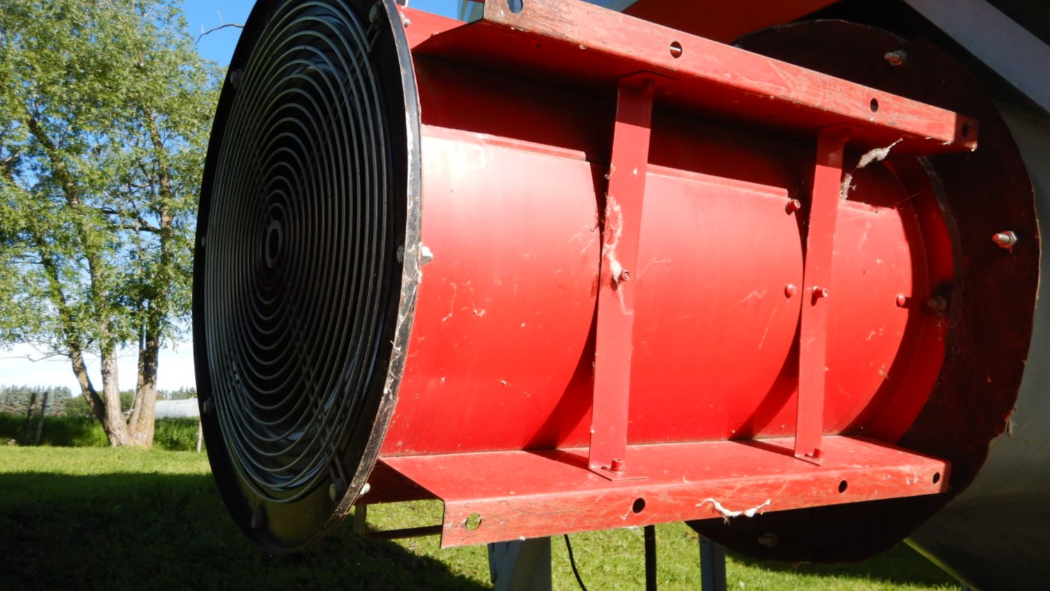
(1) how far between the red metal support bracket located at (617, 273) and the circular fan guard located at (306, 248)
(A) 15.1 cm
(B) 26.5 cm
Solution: (B) 26.5 cm
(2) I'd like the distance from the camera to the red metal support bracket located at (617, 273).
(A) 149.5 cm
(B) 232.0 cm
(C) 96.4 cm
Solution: (C) 96.4 cm
